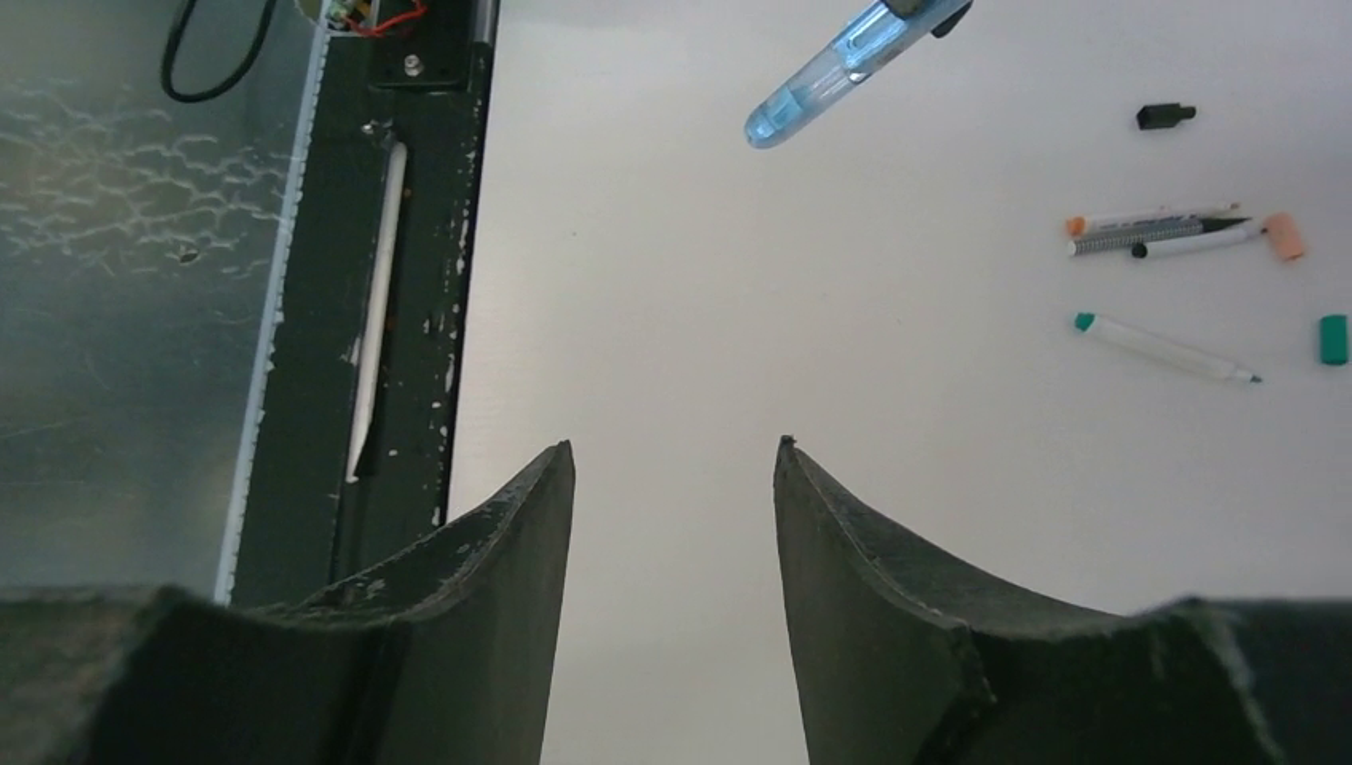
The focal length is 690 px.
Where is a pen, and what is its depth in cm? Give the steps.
Pixel: (1096, 325)
Endpoints: (1075, 318), (1257, 382)
Span in pixels = √((1257 - 1075)² + (382 - 318)²) = 193 px
Actual span ≈ 11.3 cm
Depth = focal length × actual span / span in pixels = 690 × 11.3 / 193 = 40.4 cm
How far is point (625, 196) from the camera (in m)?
0.463
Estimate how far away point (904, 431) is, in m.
0.416
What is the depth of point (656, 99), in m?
0.482
